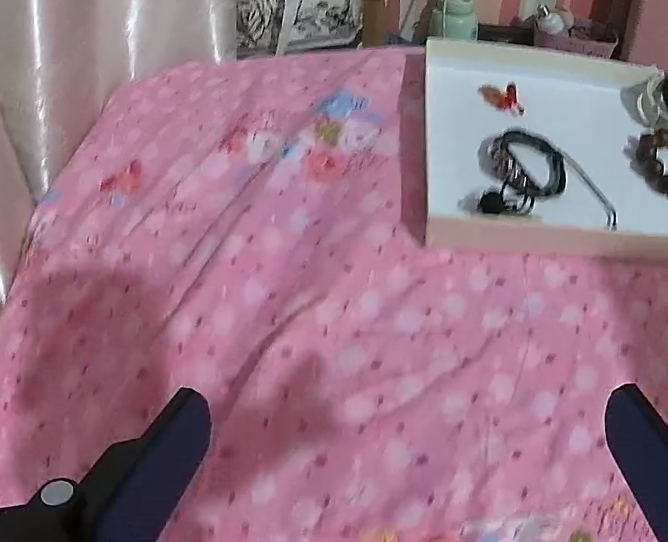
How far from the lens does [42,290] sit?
0.316m

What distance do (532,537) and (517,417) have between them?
0.070 meters

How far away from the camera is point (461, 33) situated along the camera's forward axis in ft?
3.172

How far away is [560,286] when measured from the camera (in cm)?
29.6

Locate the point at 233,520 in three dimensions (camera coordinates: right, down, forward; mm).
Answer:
(-56, 128, 224)

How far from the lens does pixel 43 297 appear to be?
12.32 inches

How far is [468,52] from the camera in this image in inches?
16.96

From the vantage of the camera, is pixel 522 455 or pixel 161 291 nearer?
pixel 522 455

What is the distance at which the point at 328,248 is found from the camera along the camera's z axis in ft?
1.049

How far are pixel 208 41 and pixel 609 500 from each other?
0.602m

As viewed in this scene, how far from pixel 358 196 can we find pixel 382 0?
0.622 meters

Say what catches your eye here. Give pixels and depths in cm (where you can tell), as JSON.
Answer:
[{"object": "black cord necklace", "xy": [522, 165]}, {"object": "red butterfly clip", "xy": [502, 96], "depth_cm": 40.9}, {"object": "white tray", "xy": [444, 149], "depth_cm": 37.8}]

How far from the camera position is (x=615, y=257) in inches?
11.83

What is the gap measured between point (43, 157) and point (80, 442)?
0.924ft

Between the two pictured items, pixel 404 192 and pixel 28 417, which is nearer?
pixel 28 417

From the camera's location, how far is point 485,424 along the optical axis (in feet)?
0.808

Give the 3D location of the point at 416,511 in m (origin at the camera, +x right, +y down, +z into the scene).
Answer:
(0.038, 0.122, 0.221)

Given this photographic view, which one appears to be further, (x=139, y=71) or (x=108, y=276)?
(x=139, y=71)
